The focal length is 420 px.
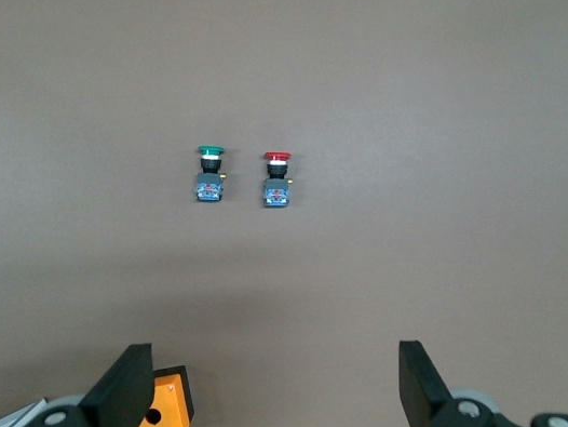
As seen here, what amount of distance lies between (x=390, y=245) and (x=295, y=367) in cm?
23.3

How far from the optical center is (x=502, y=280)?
629 millimetres

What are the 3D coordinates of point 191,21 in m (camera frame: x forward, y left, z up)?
(0.613, 0.136, 0.285)

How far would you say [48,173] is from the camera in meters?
0.628

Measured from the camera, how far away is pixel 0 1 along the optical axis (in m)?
0.615

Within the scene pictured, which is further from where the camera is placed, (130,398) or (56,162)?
(56,162)

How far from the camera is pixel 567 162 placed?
61.7 centimetres

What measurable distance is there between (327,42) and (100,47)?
1.101 feet

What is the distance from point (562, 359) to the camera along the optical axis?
63.4cm

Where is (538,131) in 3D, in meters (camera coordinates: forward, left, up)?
(0.615, -0.390, 0.126)

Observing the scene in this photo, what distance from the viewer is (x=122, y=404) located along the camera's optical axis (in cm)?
12.9

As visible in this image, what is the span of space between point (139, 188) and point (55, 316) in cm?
22.8

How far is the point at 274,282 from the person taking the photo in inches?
24.95

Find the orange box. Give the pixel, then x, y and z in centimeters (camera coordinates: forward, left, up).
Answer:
[163,410], at (58.2, 16.3, -26.6)

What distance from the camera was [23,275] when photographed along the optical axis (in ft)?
2.092

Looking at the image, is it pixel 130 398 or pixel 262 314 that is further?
pixel 262 314

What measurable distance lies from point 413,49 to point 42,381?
0.745 m

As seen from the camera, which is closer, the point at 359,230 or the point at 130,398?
the point at 130,398
